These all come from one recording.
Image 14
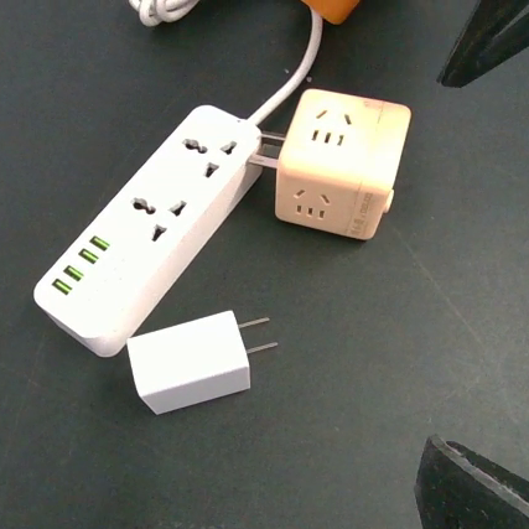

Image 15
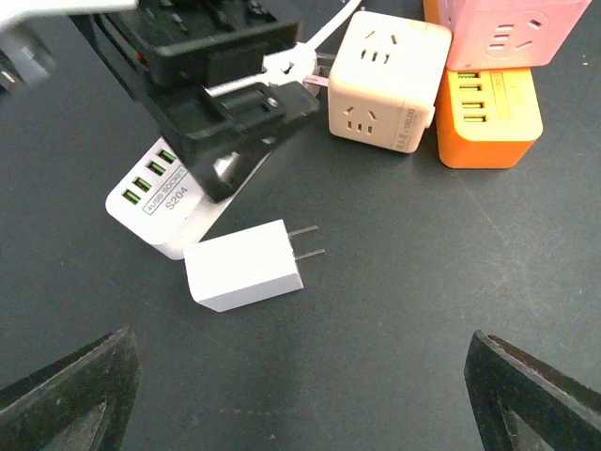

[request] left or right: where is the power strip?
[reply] left
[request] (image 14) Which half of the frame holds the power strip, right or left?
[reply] left
